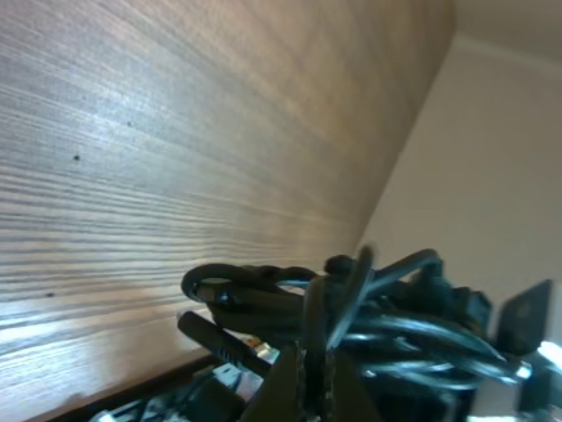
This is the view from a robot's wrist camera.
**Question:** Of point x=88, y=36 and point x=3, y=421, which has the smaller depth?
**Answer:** Point x=88, y=36.

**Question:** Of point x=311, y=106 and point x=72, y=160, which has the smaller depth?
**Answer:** Point x=72, y=160.

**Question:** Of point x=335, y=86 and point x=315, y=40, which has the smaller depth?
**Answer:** Point x=315, y=40.

